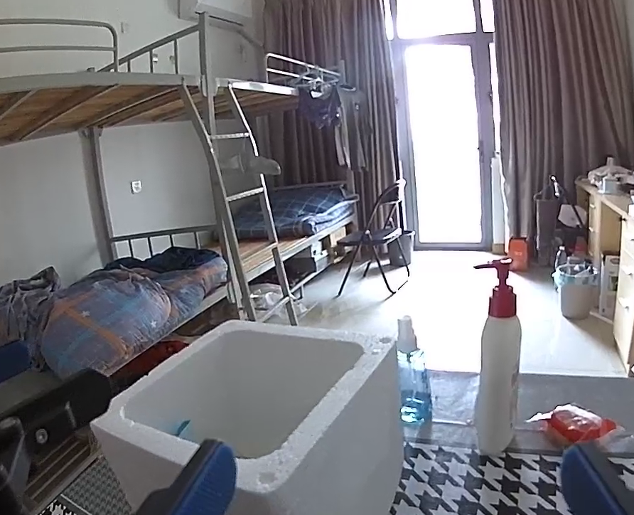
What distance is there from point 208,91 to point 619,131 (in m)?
3.086

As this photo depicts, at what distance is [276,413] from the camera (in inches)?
14.63

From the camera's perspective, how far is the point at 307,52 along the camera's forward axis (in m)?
3.845

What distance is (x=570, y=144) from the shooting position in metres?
3.090

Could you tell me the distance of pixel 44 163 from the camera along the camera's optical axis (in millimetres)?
2132

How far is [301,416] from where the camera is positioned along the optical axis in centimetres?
36.0

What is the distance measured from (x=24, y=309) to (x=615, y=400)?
2065 millimetres

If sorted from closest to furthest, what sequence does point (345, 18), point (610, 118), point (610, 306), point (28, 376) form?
point (28, 376) < point (610, 306) < point (610, 118) < point (345, 18)

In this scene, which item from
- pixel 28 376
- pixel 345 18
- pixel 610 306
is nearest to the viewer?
pixel 28 376

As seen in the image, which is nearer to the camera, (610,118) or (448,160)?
(610,118)

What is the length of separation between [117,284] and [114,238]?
1231 mm

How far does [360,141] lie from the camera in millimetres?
3762

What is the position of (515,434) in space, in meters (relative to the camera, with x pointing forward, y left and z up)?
(0.401, -0.209, -0.186)

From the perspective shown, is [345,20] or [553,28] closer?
[553,28]

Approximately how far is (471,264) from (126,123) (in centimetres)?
285.0

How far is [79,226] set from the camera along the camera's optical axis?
94.05 inches

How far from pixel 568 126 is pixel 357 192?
76.01 inches

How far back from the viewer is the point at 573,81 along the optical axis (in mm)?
2957

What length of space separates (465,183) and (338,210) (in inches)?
46.55

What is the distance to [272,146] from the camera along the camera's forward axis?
4203 mm

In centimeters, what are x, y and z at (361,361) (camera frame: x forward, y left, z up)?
(29.5, -3.0, -7.2)

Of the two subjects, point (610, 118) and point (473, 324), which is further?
point (610, 118)

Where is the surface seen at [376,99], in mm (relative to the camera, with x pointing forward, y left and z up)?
(3675, -474, 1406)
